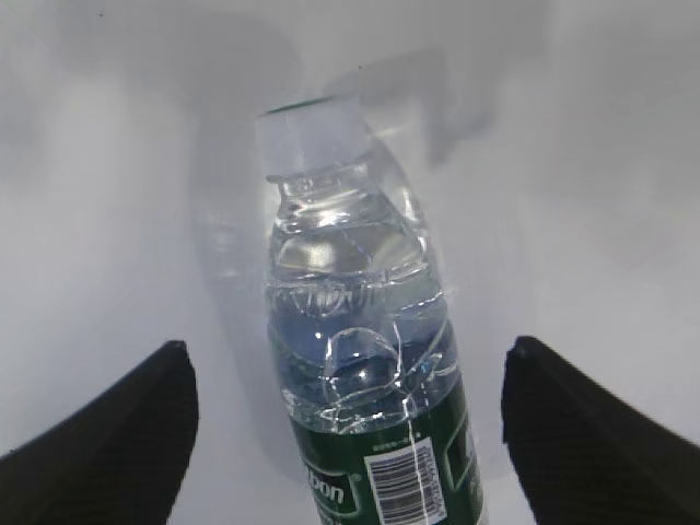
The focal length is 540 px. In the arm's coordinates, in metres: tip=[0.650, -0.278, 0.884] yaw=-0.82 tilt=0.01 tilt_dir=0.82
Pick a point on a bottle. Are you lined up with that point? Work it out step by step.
Bottle: pixel (361, 328)
Spot straight below the gripper: (345, 275)
Error right in the picture: about 0.005 m
Error up in the picture: about -0.015 m
Picture right, in the arm's axes = (cos(yaw), sin(yaw)) = (cos(-0.82), sin(-0.82)) = (0.682, -0.731)
Picture up, in the arm's axes = (-sin(yaw), cos(yaw)) = (0.731, 0.682)
Move = error right * picture right + error up * picture up = 0.005 * (0.682, -0.731) + (-0.015) * (0.731, 0.682) = (-0.008, -0.014) m
Goal = tip + move = (0.650, -0.278) + (-0.008, -0.014) = (0.642, -0.292) m
Length of the move = sqrt((-0.008)^2 + (-0.014)^2) = 0.016 m
Lined up (within 0.02 m)? 0.016 < 0.02, so yes
